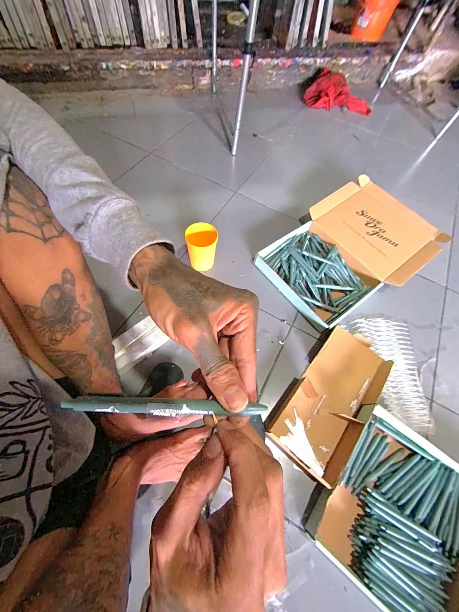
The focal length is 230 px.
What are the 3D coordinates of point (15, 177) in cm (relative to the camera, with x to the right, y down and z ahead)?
(-18.6, -11.2, 19.9)

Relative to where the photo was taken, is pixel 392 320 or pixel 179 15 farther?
pixel 179 15

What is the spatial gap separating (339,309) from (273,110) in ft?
3.581

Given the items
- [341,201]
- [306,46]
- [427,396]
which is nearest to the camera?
[427,396]

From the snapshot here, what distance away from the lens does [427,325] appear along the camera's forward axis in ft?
2.248

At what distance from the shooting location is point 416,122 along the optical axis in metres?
1.122

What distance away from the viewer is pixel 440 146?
107.8cm

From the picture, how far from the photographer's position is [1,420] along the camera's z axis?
0.747 feet

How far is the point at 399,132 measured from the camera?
114.6 centimetres

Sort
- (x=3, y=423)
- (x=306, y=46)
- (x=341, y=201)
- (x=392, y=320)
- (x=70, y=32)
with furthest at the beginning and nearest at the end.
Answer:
(x=306, y=46)
(x=70, y=32)
(x=341, y=201)
(x=392, y=320)
(x=3, y=423)

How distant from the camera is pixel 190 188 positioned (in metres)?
0.874

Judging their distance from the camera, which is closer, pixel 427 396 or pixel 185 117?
pixel 427 396

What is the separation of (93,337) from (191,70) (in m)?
1.366

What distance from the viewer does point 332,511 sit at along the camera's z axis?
48.4 centimetres

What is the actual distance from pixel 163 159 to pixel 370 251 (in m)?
0.854

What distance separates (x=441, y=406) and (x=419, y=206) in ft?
2.936

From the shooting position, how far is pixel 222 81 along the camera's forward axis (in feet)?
3.705

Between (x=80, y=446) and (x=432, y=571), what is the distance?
0.661m

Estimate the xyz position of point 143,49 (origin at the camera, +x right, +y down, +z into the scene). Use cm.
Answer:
(-38.4, -114.9, 102.5)

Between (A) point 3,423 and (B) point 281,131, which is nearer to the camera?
(A) point 3,423

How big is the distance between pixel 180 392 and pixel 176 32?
60.84 inches

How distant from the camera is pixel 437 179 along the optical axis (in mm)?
1040

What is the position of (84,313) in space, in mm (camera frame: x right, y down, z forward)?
(-186, 10, 293)
